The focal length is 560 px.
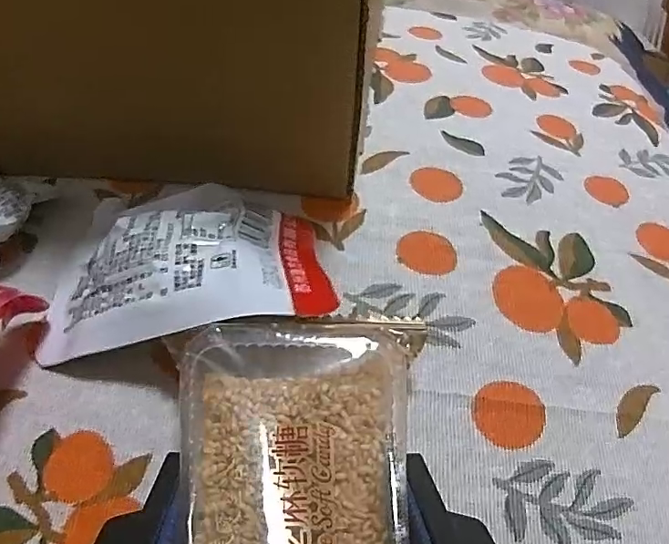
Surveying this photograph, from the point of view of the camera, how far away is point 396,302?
0.17 m

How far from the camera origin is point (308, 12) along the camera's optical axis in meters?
0.15

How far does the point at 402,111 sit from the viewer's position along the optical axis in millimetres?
246

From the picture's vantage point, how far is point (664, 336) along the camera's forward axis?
0.16m

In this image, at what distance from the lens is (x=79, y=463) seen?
4.89 inches

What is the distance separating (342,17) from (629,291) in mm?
128

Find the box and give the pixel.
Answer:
(87,28)

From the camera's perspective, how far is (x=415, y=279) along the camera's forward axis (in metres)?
0.17

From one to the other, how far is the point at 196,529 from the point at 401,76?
0.788 ft

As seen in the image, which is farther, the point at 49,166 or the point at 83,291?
the point at 49,166

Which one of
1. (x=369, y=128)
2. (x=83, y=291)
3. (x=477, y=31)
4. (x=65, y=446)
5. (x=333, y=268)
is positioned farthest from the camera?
(x=477, y=31)

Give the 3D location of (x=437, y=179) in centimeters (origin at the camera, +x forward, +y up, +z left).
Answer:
(21.1, 3.6, -3.9)

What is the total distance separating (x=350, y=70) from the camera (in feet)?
0.53

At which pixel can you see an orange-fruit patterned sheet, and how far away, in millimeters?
(580, 282), 177 millimeters

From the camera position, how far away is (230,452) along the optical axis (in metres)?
0.10

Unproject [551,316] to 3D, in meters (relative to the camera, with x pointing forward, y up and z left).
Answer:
(0.166, -0.013, -0.068)

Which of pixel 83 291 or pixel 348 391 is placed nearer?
pixel 348 391

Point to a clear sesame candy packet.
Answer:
(297, 503)

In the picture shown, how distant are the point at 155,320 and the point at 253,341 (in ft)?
0.11

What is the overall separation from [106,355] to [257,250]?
0.05m
